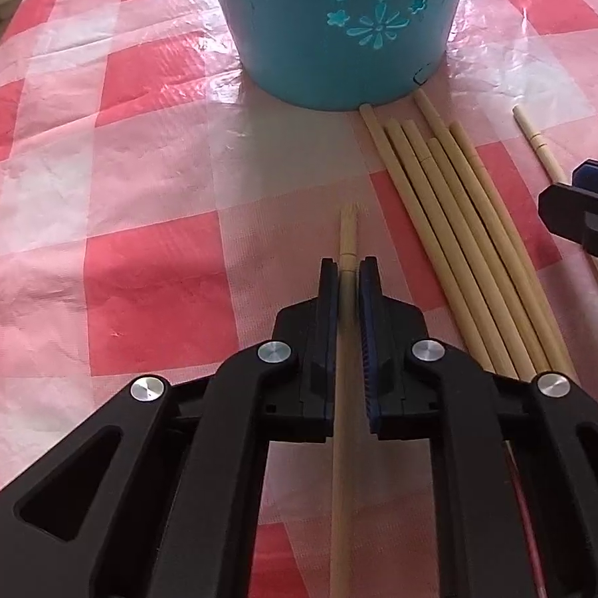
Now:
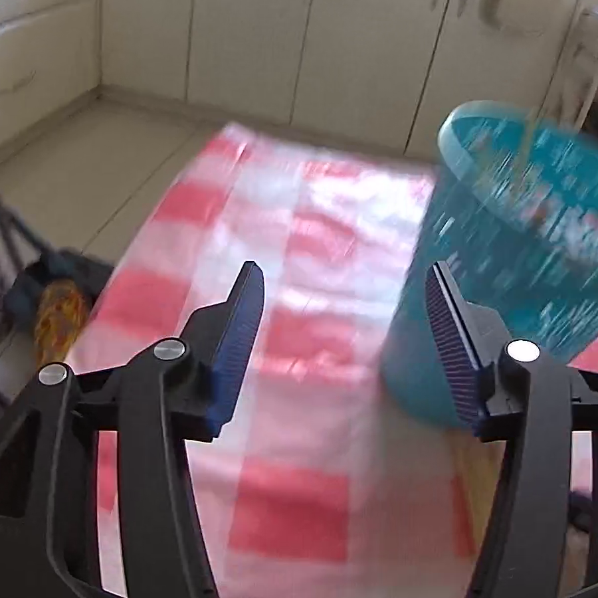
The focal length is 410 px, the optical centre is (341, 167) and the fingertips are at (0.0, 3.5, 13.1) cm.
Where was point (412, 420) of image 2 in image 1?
[297, 112]
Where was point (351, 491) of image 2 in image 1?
[223, 233]
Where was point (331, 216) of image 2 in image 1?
out of view
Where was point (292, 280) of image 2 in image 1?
[128, 25]
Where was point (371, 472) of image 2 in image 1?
[244, 201]
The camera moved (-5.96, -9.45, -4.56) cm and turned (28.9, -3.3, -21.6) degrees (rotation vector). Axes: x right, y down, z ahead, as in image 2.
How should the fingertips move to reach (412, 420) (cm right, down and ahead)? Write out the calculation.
Match in image 1: (297, 112)
Lens distortion: too large to triangulate
Depth: about 21.0 cm
Right of the camera: about 4.3 cm
Down from the camera: about 15.2 cm
From the fingertips = (right, down, depth) - fingertips = (4.3, 15.2, 21.0) - (0.0, 3.5, 13.1) = (4.3, 11.7, 7.9) cm
Is that point where the fingertips would close? no
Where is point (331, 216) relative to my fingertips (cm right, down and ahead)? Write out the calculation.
Match in image 1: out of view, so can't triangulate
Depth: about 36.5 cm
Right of the camera = (x - centre x) * depth / focal length = (331 - 341) * 36.5 / 410 = -0.9 cm
Down from the camera = (y - centre y) * depth / focal length = (216 - 167) * 36.5 / 410 = 4.4 cm
From the fingertips = (right, down, depth) - fingertips = (-0.9, 4.4, 36.5) - (0.0, 3.5, 13.1) = (-0.9, 0.9, 23.4) cm
Is that point where the fingertips would close? no
